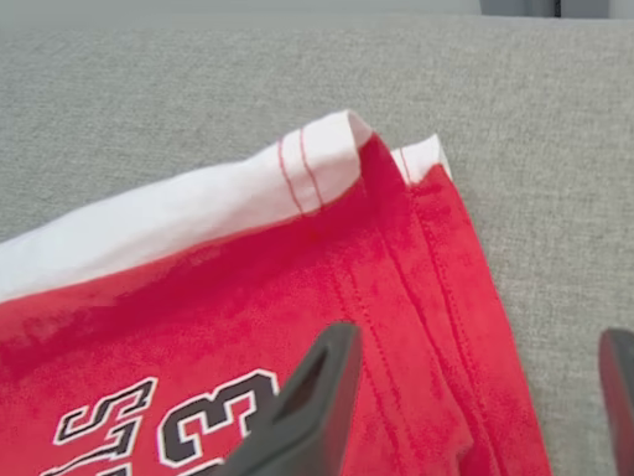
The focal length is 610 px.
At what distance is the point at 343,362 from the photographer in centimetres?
9.4

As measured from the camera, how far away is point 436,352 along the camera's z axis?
0.15m

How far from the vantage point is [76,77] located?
11.63 inches

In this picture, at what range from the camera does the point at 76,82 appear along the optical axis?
29.2 cm

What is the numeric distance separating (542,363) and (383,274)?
4.9cm

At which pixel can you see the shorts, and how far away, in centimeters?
(8,366), 18.3 centimeters

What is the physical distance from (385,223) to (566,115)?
72 mm

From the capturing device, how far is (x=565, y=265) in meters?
0.15

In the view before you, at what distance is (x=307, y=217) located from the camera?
0.16 metres

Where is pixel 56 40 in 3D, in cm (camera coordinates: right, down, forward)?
(-11.4, -8.8, 32.5)

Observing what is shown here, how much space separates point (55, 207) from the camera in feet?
0.79

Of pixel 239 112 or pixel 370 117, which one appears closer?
pixel 370 117

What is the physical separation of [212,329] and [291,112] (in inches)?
3.60

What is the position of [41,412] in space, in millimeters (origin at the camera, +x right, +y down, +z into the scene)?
(-71, 47, 179)

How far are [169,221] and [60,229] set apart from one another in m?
0.03

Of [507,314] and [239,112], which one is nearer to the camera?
[507,314]

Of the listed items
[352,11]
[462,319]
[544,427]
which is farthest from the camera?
[352,11]

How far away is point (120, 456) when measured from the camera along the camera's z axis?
159 mm
